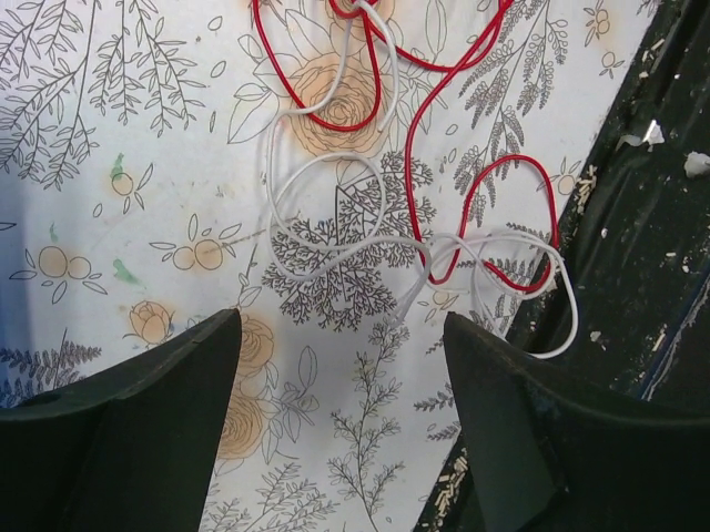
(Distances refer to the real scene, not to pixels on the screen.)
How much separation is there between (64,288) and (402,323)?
142mm

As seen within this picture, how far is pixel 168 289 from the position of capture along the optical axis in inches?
7.10

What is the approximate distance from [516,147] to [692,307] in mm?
127

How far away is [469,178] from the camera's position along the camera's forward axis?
0.601 ft

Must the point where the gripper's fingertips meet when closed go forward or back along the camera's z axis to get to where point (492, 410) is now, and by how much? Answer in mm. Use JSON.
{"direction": "back", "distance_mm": 48}

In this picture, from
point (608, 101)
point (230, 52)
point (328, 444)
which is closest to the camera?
point (230, 52)

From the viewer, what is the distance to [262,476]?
0.688 feet

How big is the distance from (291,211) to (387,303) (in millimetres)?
58

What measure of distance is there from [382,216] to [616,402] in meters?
0.121

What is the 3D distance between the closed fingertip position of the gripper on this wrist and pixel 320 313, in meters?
0.043

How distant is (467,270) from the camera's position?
194mm

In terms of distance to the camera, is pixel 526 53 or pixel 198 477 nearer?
pixel 198 477

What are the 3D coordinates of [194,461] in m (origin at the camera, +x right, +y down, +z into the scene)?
(-0.037, 0.047, 0.105)

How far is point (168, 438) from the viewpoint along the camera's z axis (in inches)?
3.52

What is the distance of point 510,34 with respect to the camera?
6.68 inches

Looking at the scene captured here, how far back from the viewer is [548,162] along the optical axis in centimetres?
18.5

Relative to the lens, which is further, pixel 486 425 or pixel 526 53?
pixel 526 53

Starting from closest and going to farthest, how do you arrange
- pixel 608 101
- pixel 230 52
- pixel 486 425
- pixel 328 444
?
1. pixel 486 425
2. pixel 230 52
3. pixel 608 101
4. pixel 328 444

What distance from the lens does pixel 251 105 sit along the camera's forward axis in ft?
0.543

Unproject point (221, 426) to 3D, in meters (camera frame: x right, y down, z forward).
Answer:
(-0.037, 0.046, 0.128)

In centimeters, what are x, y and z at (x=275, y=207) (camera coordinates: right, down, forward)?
(-2.9, -2.5, 17.7)

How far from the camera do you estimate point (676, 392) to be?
22.6 centimetres

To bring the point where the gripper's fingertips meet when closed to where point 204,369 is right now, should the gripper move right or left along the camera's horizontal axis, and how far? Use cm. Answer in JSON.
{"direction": "left", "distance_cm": 3.5}

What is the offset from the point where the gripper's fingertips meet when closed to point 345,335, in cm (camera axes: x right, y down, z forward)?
(0.1, 1.1, 4.6)

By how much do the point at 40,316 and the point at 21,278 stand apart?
0.055 ft

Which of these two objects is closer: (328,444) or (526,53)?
(526,53)

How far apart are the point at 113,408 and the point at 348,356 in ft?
0.446
